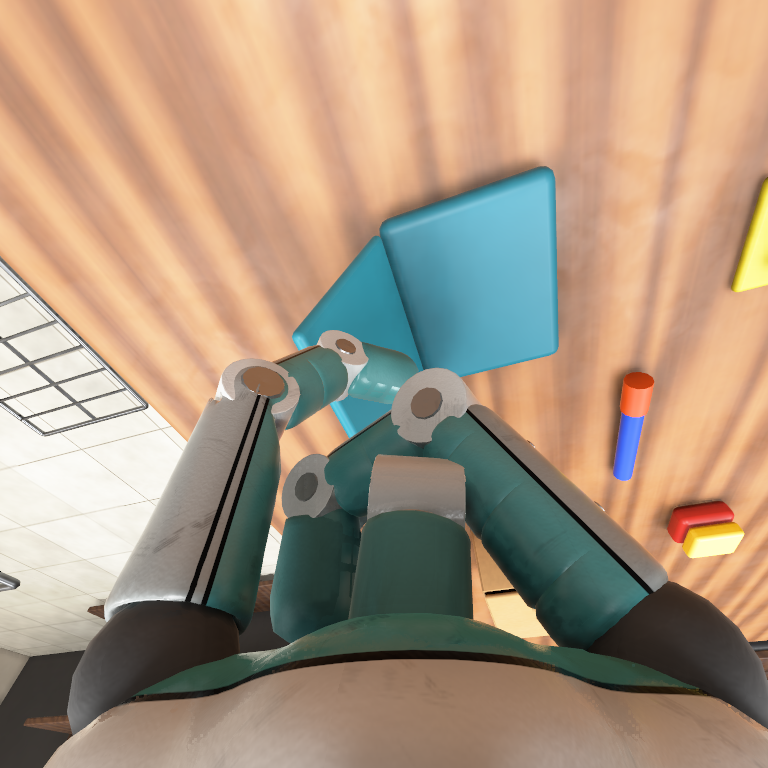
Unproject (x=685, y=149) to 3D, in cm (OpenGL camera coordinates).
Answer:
(17.9, 13.9, -21.6)

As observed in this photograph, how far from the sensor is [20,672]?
131.31 inches

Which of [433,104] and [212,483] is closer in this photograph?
[212,483]

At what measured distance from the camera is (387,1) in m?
0.177

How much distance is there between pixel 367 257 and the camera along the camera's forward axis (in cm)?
20.9

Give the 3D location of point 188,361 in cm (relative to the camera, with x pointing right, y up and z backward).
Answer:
(-17.0, 2.0, -31.5)

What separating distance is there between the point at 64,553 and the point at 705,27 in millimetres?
3027

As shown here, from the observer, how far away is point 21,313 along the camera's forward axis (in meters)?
1.113

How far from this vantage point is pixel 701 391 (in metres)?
0.338

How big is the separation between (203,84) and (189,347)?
18.3 centimetres

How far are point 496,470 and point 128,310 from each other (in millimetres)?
320

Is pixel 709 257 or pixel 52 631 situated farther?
pixel 52 631

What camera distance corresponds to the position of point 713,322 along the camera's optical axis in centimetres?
29.1

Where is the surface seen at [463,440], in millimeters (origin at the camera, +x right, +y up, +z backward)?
(15, -10, -66)

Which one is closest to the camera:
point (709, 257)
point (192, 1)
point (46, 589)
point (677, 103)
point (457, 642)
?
point (457, 642)

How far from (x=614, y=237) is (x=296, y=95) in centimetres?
22.0

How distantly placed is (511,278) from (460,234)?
49 mm

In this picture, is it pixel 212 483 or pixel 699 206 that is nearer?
pixel 212 483

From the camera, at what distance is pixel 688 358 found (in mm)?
314

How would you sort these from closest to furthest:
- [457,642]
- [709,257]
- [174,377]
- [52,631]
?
[457,642]
[709,257]
[174,377]
[52,631]

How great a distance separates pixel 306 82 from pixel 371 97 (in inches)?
1.40

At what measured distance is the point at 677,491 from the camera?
1.445ft

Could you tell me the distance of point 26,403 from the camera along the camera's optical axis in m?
1.353
